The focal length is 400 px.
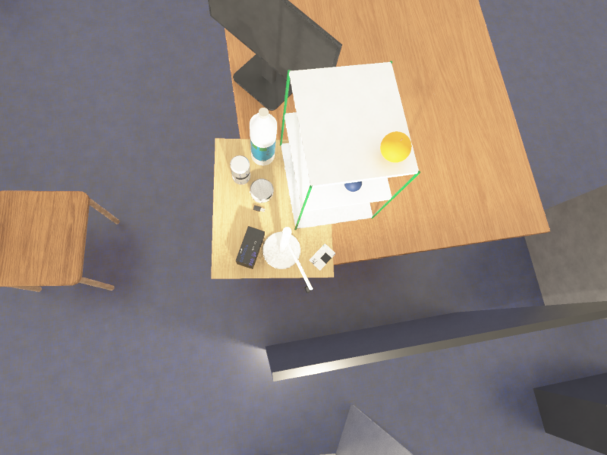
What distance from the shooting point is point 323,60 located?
1215 millimetres

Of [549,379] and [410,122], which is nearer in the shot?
[410,122]

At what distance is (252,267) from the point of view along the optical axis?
53.48 inches

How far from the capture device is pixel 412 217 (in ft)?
4.975

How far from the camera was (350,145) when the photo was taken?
105.4cm

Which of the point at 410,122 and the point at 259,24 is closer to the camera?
the point at 259,24

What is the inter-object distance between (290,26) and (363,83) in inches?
12.11

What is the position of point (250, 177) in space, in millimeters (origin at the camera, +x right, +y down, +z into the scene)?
(-197, -183, 1473)

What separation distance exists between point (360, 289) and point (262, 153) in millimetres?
1253

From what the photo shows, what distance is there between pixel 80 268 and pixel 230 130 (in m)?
1.208

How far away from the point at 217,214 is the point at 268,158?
0.897ft

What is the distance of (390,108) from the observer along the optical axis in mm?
1093

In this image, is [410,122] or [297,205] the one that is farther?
[410,122]

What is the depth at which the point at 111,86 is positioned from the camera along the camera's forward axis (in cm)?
251.6

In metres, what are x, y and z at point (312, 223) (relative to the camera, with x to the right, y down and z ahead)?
(0.032, -0.015, 1.460)

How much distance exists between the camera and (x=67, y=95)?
8.106 feet

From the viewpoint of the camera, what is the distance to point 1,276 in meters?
1.754

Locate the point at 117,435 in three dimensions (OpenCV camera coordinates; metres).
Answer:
(-0.957, 1.070, 2.058)

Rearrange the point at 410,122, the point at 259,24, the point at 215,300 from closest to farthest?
the point at 259,24 → the point at 410,122 → the point at 215,300

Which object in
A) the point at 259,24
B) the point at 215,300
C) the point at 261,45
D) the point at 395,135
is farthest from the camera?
the point at 215,300

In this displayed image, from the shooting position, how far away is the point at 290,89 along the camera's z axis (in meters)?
1.582

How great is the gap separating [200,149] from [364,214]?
54.36 inches

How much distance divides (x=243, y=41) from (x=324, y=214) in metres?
0.696
